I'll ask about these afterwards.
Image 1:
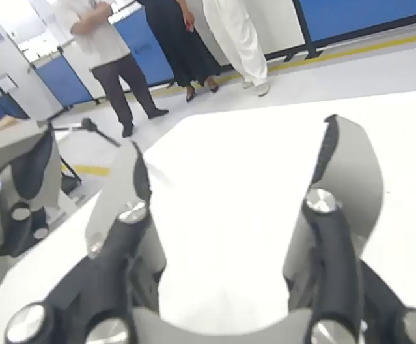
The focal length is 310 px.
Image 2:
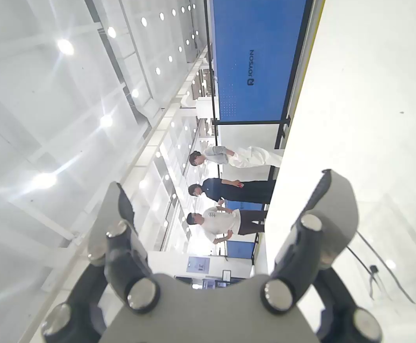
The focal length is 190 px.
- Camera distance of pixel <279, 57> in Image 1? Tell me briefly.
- About 8.8 ft.
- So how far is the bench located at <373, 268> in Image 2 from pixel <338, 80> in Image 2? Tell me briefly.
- Roughly 0.8 ft in a straight line.
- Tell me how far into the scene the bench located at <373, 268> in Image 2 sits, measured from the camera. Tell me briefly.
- I'd say 0.6 ft.
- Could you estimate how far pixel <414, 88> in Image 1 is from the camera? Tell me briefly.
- That's 4.7 ft.
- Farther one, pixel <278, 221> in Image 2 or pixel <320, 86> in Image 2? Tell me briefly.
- Pixel <278, 221> in Image 2 is deeper.
